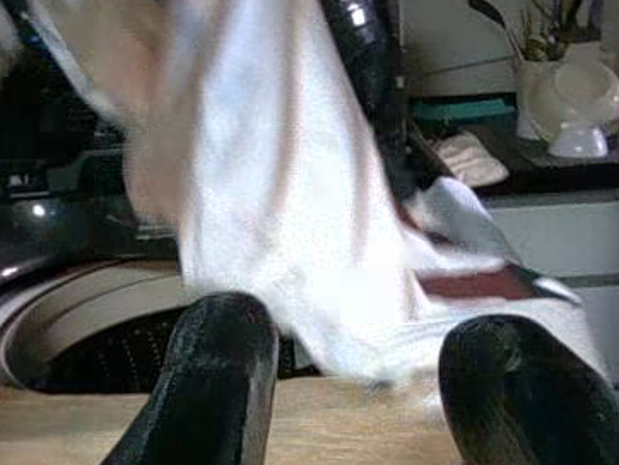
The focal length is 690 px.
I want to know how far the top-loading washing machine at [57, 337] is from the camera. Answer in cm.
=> Roughly 79.0 centimeters.
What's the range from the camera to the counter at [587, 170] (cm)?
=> 94.9 centimeters, roughly.
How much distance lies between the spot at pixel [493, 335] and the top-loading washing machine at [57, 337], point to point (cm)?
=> Around 77.4 centimeters, point to point.
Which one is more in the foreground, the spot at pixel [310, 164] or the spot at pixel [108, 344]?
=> The spot at pixel [310, 164].
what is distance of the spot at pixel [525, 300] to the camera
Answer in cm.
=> It's about 44.1 centimeters away.
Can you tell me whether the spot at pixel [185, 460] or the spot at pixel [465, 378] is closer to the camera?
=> The spot at pixel [185, 460] is closer to the camera.
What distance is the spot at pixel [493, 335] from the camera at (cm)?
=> Approximately 9.3 centimeters.
